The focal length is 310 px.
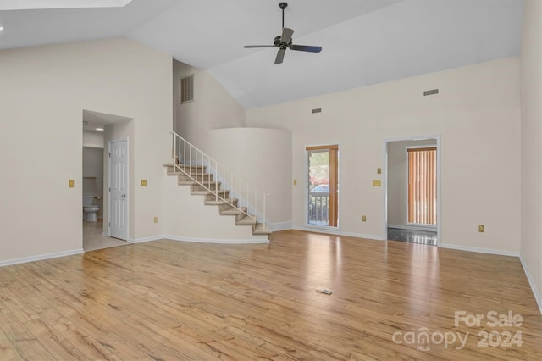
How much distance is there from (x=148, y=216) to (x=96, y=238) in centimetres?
122

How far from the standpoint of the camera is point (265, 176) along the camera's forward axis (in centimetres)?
741

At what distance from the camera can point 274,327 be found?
258cm

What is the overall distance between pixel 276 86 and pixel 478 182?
461cm

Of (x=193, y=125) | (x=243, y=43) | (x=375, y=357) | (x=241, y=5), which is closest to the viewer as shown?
(x=375, y=357)

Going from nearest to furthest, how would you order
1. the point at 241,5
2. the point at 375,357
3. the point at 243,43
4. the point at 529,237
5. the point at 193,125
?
the point at 375,357
the point at 529,237
the point at 241,5
the point at 243,43
the point at 193,125

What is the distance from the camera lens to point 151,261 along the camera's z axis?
469 cm

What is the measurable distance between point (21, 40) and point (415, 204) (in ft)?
27.2

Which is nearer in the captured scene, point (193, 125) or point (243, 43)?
point (243, 43)

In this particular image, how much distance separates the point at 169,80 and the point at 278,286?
197 inches

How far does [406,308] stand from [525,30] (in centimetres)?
390

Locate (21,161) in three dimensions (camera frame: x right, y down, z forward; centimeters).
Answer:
(-361, -28, 455)

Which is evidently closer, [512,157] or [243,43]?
[512,157]

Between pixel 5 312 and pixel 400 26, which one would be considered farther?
pixel 400 26

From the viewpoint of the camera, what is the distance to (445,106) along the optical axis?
562 cm

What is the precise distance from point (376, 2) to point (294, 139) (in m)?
3.68

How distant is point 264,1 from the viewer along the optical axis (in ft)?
15.2

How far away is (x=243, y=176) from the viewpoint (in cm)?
731

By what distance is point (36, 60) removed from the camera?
469 cm

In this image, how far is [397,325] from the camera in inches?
103

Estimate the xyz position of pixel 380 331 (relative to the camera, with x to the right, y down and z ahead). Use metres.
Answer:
(0.87, 1.20, 2.50)

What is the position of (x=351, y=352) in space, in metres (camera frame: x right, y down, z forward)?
(0.56, 1.20, 2.19)

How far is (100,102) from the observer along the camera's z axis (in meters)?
5.47
